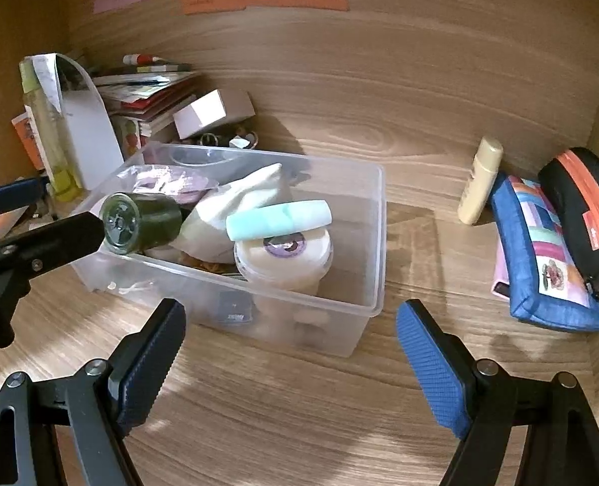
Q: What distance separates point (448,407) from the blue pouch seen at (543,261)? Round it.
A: 0.21m
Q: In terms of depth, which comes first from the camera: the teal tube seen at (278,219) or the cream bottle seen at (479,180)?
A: the teal tube
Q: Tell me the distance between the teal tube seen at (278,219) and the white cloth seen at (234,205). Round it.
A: 0.04m
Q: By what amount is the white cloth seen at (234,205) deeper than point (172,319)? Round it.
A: 0.12m
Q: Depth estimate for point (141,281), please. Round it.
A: 0.21m
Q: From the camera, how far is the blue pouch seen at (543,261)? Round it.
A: 0.20m
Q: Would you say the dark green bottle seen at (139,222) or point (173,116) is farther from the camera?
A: point (173,116)
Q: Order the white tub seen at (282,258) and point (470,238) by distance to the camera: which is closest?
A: the white tub seen at (282,258)
